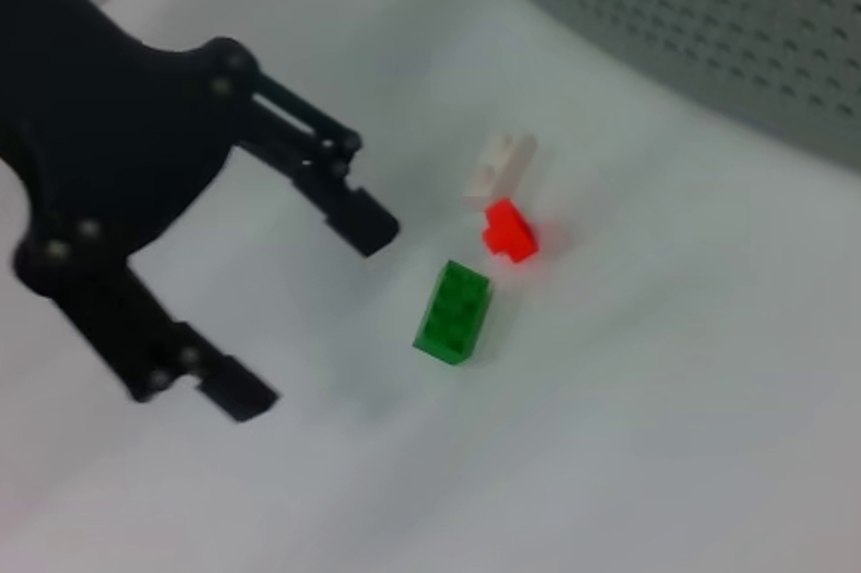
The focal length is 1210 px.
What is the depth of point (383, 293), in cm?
44.1
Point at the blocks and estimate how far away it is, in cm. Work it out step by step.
Position in the image: (455, 313)
Endpoints: (429, 304), (482, 324)
Apparent span = √((482 − 429)² + (324 − 304)²) = 57 px
Real span ≈ 1.8 cm
Depth = focal length × real span ÷ apparent span = 1210 × 1.8 ÷ 57 = 38.2 cm
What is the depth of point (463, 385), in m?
0.39
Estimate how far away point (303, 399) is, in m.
0.43
